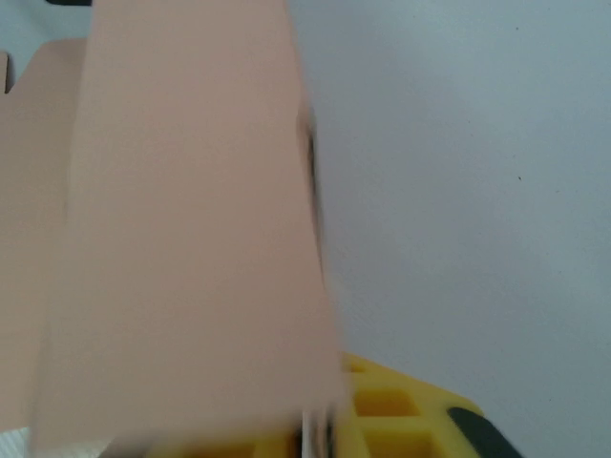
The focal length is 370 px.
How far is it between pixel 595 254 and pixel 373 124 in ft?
0.45

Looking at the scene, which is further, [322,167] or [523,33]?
[523,33]

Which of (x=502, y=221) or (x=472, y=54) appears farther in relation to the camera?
(x=472, y=54)

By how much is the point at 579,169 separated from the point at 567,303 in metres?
0.08

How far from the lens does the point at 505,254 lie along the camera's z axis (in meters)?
0.20

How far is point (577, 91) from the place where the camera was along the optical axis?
0.23m

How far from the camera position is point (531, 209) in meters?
0.20

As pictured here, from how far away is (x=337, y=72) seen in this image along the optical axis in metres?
0.22

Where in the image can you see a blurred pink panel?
[191, 239]

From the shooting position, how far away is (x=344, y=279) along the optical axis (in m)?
0.19

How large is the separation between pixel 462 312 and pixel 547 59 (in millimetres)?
172

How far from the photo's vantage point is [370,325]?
0.600ft

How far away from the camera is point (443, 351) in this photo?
18.0cm

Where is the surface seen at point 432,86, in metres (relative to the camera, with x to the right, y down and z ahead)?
(0.076, -0.086, 0.224)

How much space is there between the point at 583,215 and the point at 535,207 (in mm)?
27

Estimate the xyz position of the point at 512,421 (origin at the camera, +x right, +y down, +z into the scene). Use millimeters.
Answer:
(96, 90, 172)

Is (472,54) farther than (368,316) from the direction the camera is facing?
Yes

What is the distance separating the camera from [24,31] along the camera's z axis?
22.5cm
